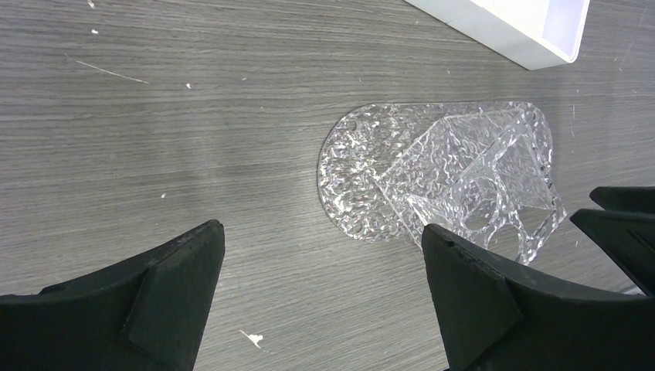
If I'm looking through this camera, how far away is the surface at column 549, row 49 in cm? Leave out the unit.
Answer:
30.2
Please compute the straight-line distance between the surface at column 549, row 49 and the surface at column 34, row 302. Report lengths in cm. Leave out the unit.
Answer:
38.1
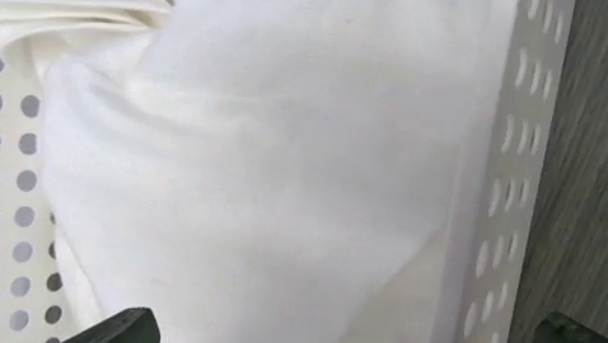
If I'm looking through this camera, how far away is the surface at column 206, row 340 in cm? Leave out the unit.
Answer:
19.1
Please compute the straight-line distance between the surface at column 328, row 304 and the surface at column 206, row 340. Report lengths in cm. Leave out the unit.
Answer:
4.0
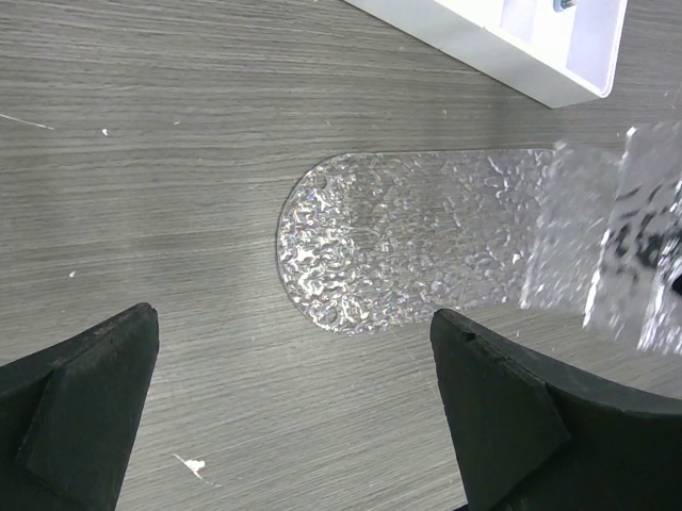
If I'm looking through this camera, how far away is the surface at column 598, row 119 in cm? Leave out the unit.
Answer:
42.5
Please compute the straight-line distance between the surface at column 486, row 213 and the surface at column 574, row 171. Report lengths in cm. Leave out the unit.
Answer:
11.1
